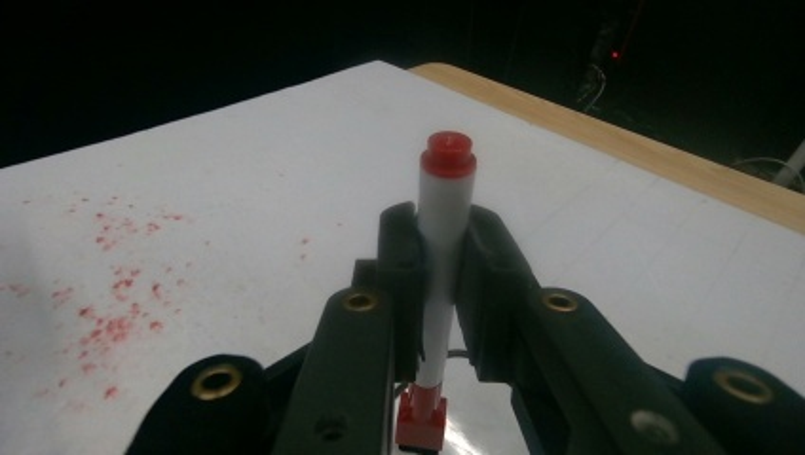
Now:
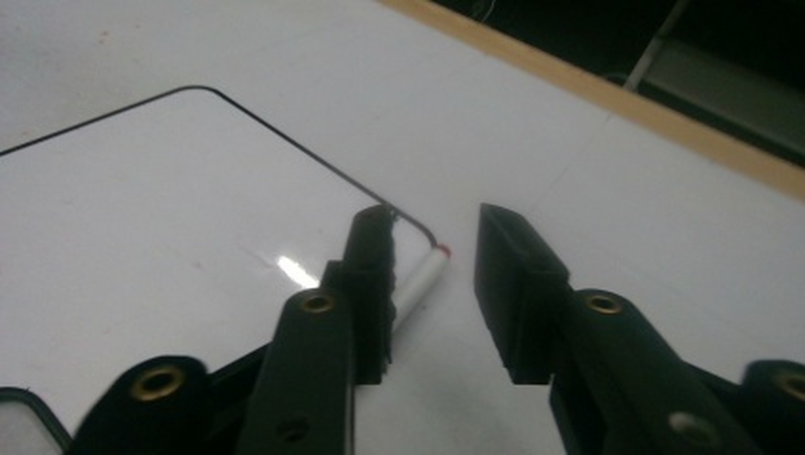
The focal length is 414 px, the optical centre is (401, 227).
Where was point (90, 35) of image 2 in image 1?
[287, 244]
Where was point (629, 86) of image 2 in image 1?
[788, 173]
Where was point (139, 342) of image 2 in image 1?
out of view
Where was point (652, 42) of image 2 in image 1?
out of view
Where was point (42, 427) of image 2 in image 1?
out of view
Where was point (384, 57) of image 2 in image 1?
[672, 258]
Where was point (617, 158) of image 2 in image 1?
out of view
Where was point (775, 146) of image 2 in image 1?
out of view
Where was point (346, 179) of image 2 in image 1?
out of view
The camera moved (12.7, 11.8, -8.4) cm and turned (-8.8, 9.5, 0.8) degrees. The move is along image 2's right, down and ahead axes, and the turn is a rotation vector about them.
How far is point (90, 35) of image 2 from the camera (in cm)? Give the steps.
In image 1: (287, 244)
Lens distortion: small
Without the rotation = (287, 244) rotated by (8.8, -9.5, -0.8) degrees = (208, 181)
Shift in y = 181 − 35 = 146 px
Pixels from centre = 181 − 227 = -46 px
Depth = (focal length × move down − pixels from centre × move ahead) / shift = (414 × 11.8 − (-46) × (-8.4)) / 146 = (4885.2 − 386.4) / 146 = 4498.8 / 146 = 30.8 cm
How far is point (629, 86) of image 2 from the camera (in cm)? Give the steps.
In image 1: (788, 173)
Lens distortion: small
Without the rotation = (788, 173) rotated by (8.8, -9.5, -0.8) degrees = (684, 113)
Shift in x = 684 − 629 = 55 px
Pixels from centre = 684 − 401 = 283 px
Depth = (focal length × move right − pixels from centre × move ahead) / shift = (414 × 12.7 − 283 × (-8.4)) / 55 = (5257.8 − (-2377.2)) / 55 = 7635 / 55 = 138.8 cm
